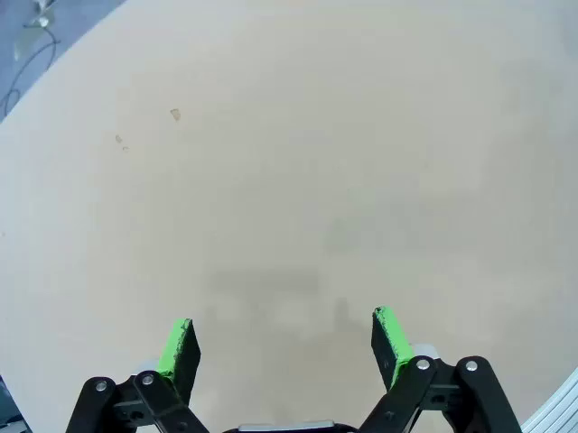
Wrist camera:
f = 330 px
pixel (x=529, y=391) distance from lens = 20.5 cm
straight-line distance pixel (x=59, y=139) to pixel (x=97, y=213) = 10.0 cm
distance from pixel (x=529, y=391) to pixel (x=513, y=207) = 16.7 cm
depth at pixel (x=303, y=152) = 24.1 cm
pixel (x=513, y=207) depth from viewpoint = 22.2 cm
